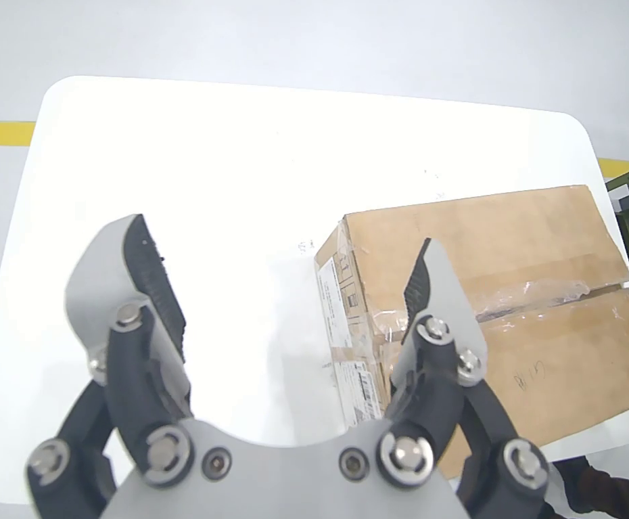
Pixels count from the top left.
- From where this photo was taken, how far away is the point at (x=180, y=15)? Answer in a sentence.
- The estimated depth of the point at (x=180, y=15) from the camera is 1.235 m.
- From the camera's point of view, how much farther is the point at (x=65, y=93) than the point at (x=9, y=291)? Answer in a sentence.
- Along the optical axis, the point at (x=65, y=93) lies beyond the point at (x=9, y=291) by 0.073 m.
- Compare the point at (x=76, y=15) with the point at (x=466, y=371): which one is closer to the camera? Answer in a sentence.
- Between the point at (x=76, y=15) and the point at (x=466, y=371), the one more in the foreground is the point at (x=466, y=371).
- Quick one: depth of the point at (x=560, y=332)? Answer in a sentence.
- The estimated depth of the point at (x=560, y=332) from the camera is 0.332 m.
